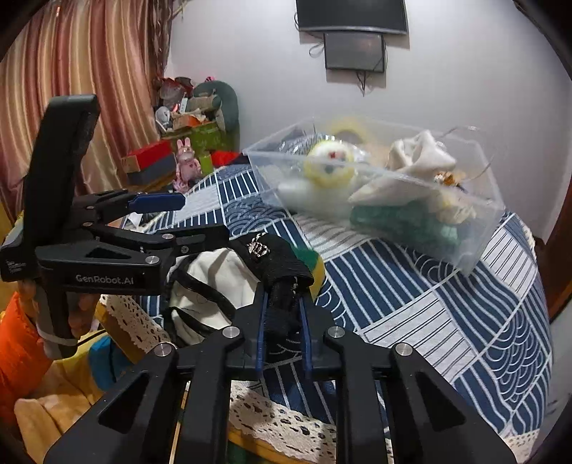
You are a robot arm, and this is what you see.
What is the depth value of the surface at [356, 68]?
approximately 101.6 centimetres
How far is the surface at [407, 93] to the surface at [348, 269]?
approximately 148.2 centimetres
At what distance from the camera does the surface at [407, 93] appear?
approximately 101.8 centimetres
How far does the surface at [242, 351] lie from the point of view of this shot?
approximately 7.1 centimetres
